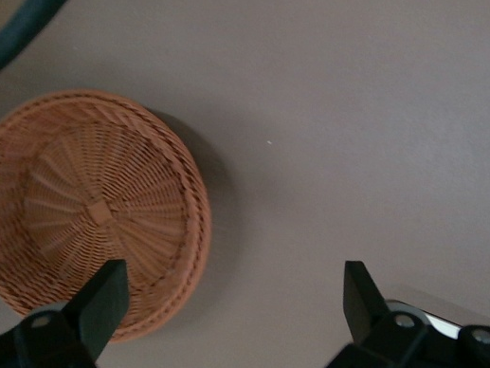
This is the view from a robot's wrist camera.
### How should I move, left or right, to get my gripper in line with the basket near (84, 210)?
Left.

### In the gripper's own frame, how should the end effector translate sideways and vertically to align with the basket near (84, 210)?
21 cm to the left, 7 cm down.

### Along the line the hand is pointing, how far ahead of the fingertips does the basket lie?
28 cm.

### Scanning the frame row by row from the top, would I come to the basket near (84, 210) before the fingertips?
Yes.

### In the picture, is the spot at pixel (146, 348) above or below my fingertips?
Below.

